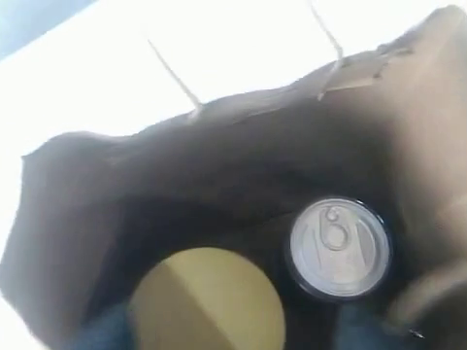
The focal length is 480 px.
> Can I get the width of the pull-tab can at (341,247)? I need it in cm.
Somewhere near 7.0 centimetres.
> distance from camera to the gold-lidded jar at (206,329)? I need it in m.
I'd say 0.274 metres.
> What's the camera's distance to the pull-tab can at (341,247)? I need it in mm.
The pull-tab can at (341,247) sits about 326 millimetres away.
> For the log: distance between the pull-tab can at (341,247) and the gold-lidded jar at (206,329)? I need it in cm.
I'd say 11.2 centimetres.
